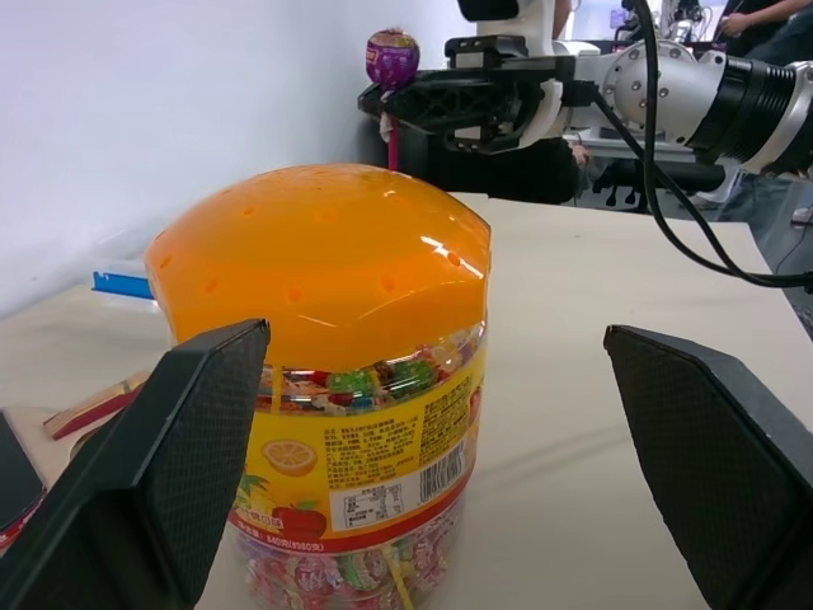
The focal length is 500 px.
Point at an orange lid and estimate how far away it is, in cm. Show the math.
Position in the image: (362, 261)
Edge pixels: (147, 267), (488, 267)
Size in pixels = 488 - 147 = 341 px
True size ≈ 11.7 cm
Distance from the camera = focal length * true size / size in pixels = 500 * 11.7 / 341 = 17.2 cm
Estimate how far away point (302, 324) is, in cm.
14.8
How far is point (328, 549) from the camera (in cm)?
18.9
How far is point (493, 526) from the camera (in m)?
0.29
